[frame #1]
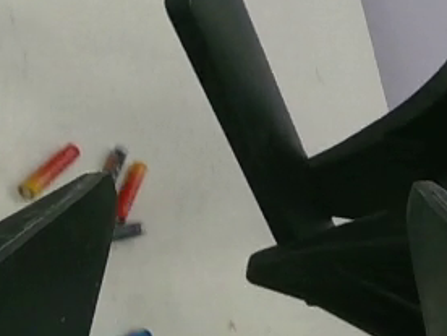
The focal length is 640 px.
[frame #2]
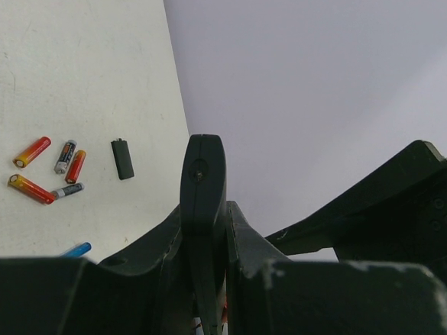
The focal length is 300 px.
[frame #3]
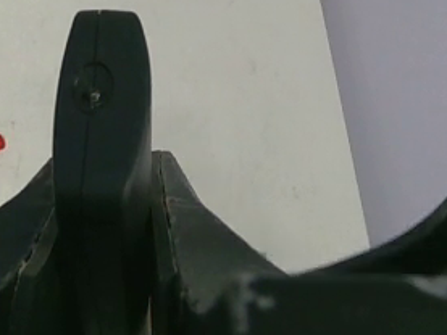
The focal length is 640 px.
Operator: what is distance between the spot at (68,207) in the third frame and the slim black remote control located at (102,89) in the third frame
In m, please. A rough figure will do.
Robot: 0.02 meters
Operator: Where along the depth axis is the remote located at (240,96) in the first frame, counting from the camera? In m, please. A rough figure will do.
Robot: 0.22 meters
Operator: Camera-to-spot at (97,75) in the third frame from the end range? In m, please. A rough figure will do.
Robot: 0.42 meters
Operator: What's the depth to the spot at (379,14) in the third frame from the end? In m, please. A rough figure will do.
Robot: 0.86 meters
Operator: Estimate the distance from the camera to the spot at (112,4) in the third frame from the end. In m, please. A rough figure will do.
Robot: 0.44 meters
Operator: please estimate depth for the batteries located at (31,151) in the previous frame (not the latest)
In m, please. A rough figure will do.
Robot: 0.27 meters
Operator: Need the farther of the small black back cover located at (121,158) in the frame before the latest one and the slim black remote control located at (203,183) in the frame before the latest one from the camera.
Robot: The small black back cover
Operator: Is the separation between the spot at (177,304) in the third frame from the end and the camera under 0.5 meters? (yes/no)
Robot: Yes
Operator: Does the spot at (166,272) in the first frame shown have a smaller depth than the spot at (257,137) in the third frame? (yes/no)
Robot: Yes
